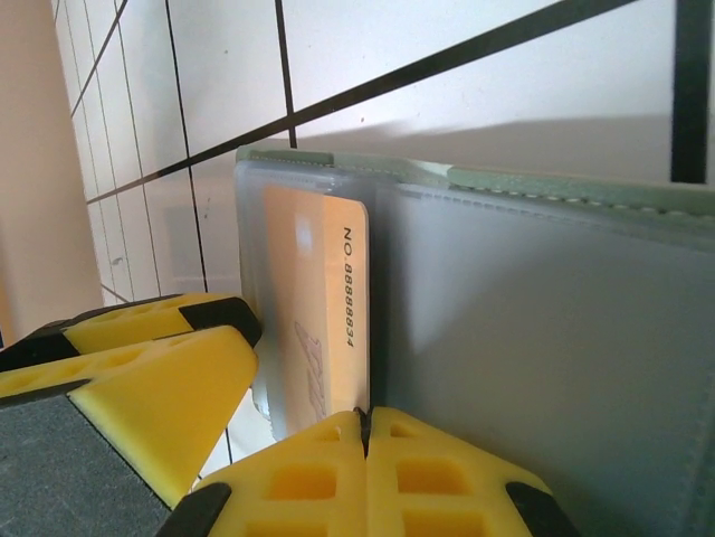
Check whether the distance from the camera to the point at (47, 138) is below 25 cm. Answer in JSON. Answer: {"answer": false}
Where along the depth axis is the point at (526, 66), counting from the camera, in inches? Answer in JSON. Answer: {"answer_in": 2.8}
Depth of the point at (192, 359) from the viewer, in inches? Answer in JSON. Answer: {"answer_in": 4.2}
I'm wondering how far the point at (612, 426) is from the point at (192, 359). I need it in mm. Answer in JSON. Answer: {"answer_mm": 89}
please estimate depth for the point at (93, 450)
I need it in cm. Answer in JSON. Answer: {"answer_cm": 9.3}
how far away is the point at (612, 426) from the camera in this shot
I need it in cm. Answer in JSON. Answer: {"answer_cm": 6.1}
